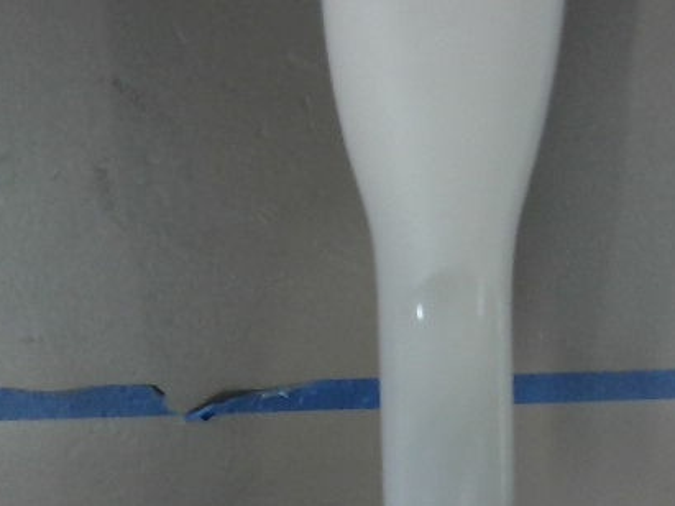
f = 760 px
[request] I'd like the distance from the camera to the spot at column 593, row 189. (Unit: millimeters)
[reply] The depth is 186 millimeters.
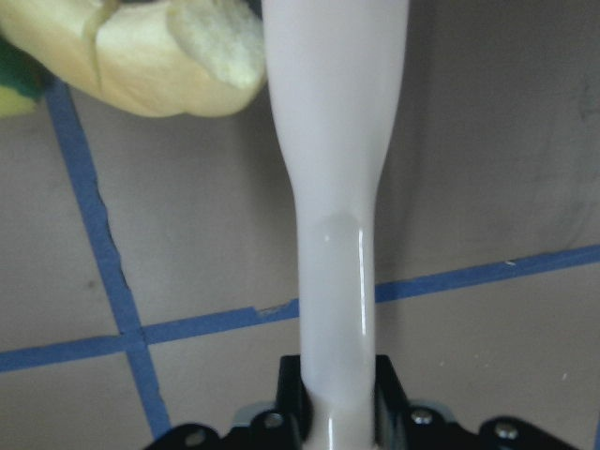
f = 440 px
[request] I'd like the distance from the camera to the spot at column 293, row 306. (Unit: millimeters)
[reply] The depth is 197 millimeters.
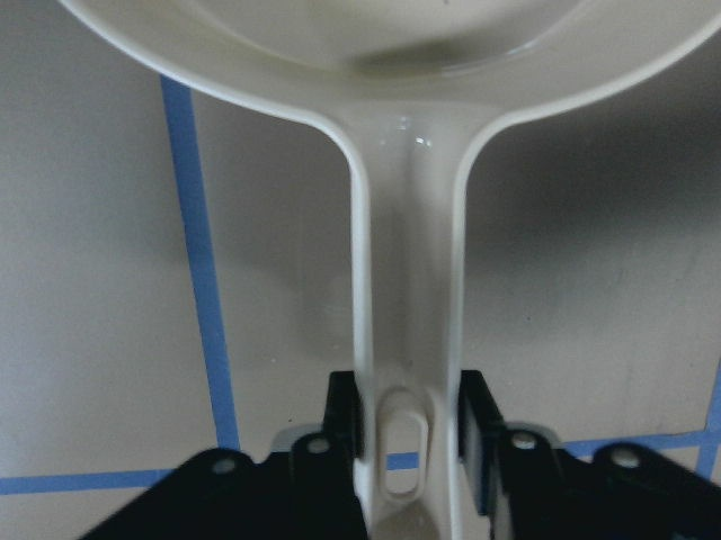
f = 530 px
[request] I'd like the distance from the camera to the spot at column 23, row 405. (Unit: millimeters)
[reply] The depth is 228 millimeters.
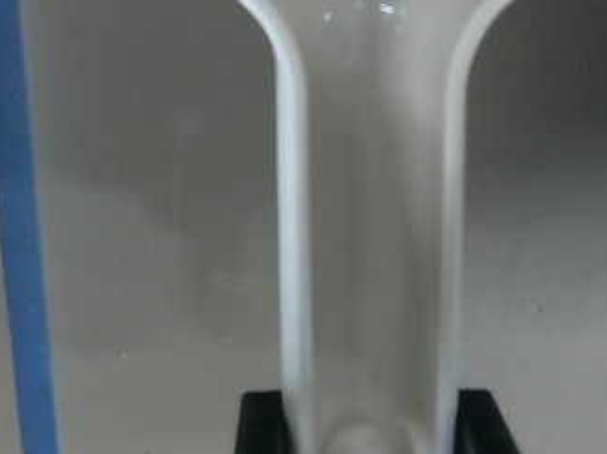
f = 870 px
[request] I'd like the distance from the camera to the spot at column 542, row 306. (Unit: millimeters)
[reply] The depth is 236 millimeters.
